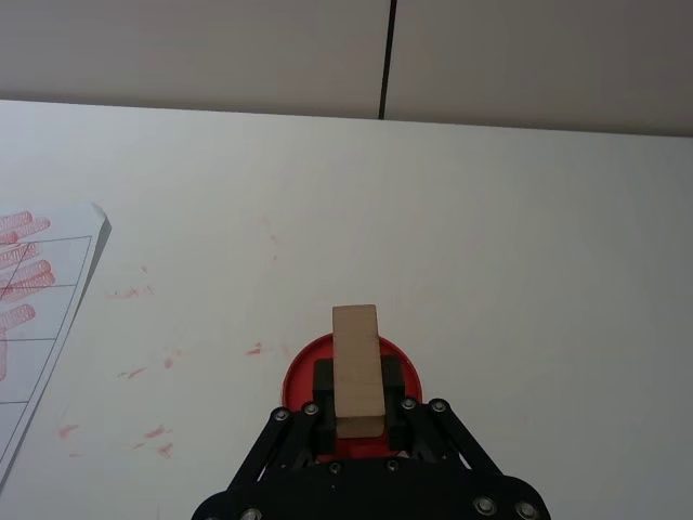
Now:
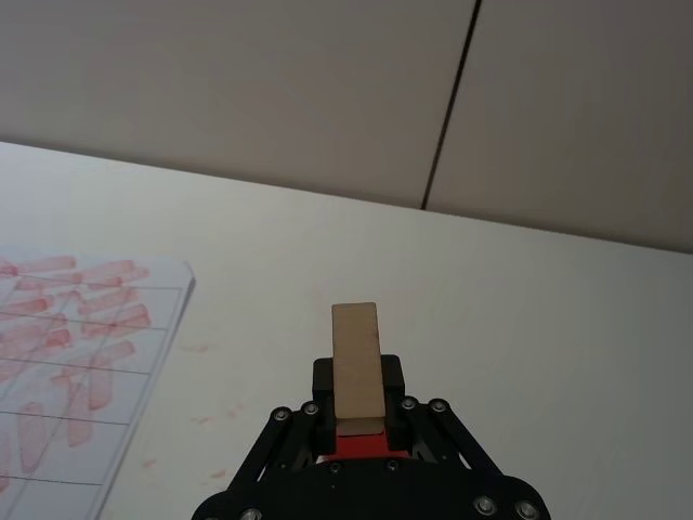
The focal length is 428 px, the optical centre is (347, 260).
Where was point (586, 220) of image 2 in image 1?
[557, 104]
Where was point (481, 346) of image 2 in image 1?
[452, 250]
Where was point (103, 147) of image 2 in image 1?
out of view
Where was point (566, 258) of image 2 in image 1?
[539, 148]
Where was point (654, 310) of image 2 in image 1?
[639, 192]
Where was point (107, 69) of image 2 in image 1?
out of view
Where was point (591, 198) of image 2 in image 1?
[562, 76]
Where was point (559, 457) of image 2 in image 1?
[549, 357]
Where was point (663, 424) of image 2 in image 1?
[658, 307]
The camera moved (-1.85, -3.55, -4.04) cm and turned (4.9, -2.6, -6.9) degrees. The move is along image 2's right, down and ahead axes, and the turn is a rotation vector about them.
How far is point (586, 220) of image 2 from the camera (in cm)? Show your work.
Match in image 1: (557, 104)
Lens distortion: small
Without the rotation = (557, 104) rotated by (-4.9, 2.6, 6.9) degrees = (591, 168)
Disparity in y = 168 - 220 = -52 px
Pixels from centre = 168 - 260 = -92 px
Depth = (focal length * move down - pixels from centre * move ahead) / disparity = (428 * (-3.55) - (-92) * (-4.04)) / (-52) = (-1519.4 - 371.68) / (-52) = -1891.08 / (-52) = 36.4 cm
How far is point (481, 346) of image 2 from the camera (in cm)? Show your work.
Match in image 1: (452, 250)
Lens distortion: small
Without the rotation = (452, 250) rotated by (-4.9, 2.6, 6.9) degrees = (471, 301)
Disparity in y = 301 - 346 = -45 px
Pixels from centre = 301 - 260 = 41 px
Depth = (focal length * move down - pixels from centre * move ahead) / disparity = (428 * (-3.55) - 41 * (-4.04)) / (-45) = (-1519.4 - (-165.64)) / (-45) = -1353.76 / (-45) = 30.1 cm
